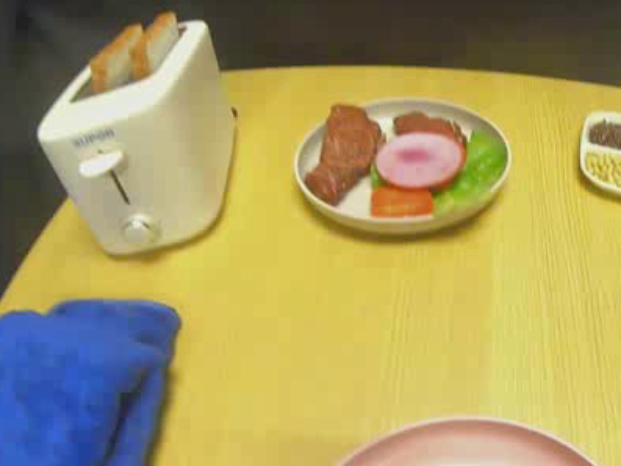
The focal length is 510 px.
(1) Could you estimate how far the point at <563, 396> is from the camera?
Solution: 27.9cm
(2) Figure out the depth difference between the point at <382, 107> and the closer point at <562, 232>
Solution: 10.7cm
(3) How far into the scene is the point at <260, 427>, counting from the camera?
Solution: 30.6cm
